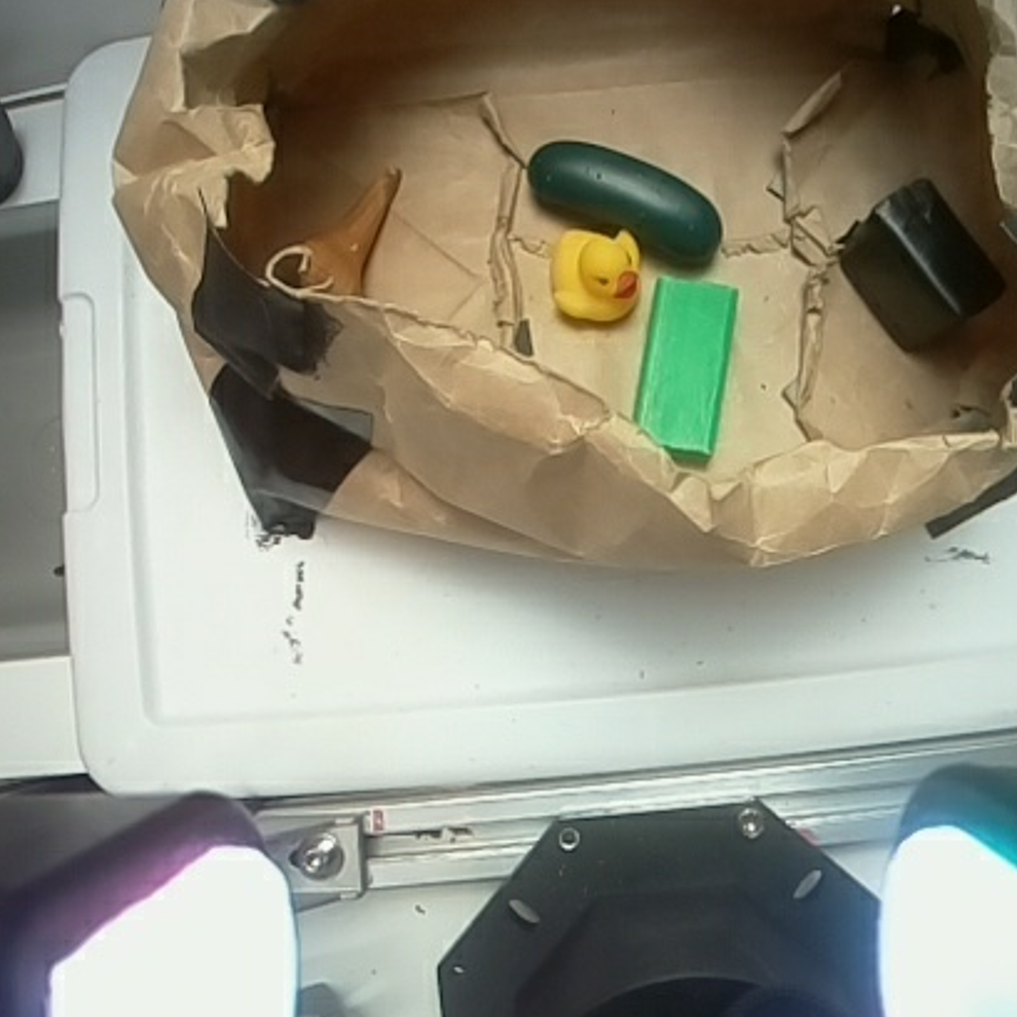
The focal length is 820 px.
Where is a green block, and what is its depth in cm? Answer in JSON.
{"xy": [687, 364], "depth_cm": 28.6}
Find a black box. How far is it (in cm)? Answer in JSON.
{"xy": [926, 262], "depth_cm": 25.3}
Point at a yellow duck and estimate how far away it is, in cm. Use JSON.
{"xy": [595, 272], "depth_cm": 27.7}
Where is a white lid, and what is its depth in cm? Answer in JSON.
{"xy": [553, 667], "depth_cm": 28.9}
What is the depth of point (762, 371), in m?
0.296
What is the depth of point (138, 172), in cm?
20.0
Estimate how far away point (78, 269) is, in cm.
30.6
